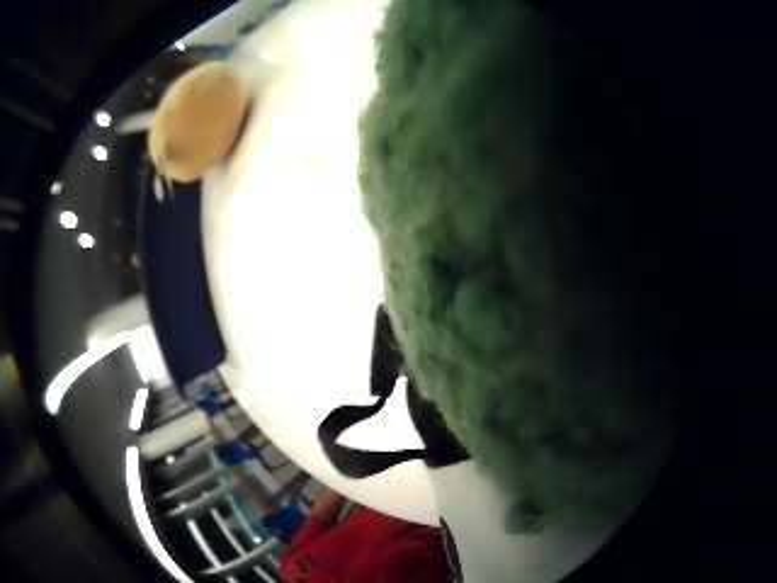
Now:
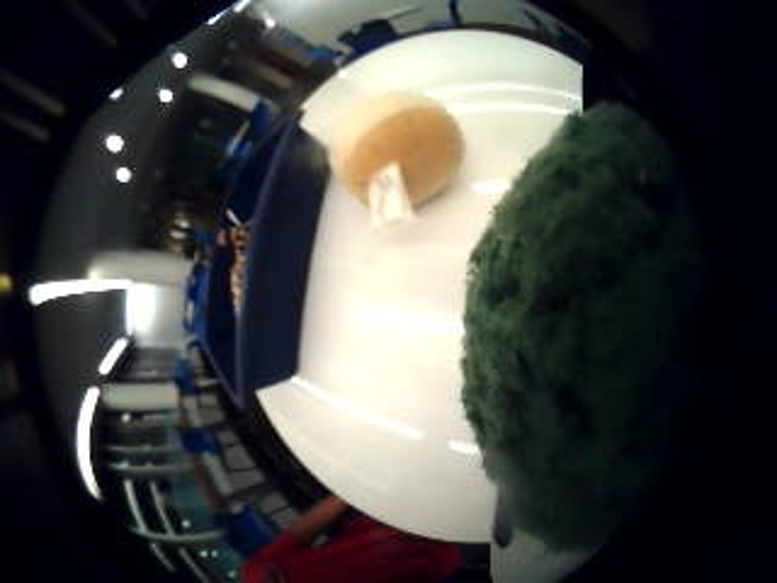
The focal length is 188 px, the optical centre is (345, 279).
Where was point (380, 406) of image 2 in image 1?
[269, 375]
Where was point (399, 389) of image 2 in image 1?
[270, 353]
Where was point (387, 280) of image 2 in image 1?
[231, 239]
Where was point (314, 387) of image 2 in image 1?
[238, 366]
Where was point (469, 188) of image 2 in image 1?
[265, 105]
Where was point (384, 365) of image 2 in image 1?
[253, 329]
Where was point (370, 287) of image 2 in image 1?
[226, 252]
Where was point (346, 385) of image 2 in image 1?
[247, 357]
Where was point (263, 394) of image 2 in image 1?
[228, 386]
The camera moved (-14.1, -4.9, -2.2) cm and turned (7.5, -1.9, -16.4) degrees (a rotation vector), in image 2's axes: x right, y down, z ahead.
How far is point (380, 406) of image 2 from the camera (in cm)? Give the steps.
Match in image 1: (269, 375)
Lens distortion: too large to triangulate
Depth by eye ≈ 18.7 cm
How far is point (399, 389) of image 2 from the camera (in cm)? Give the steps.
Match in image 1: (270, 353)
Lens distortion: too large to triangulate
Depth by eye ≈ 17.7 cm
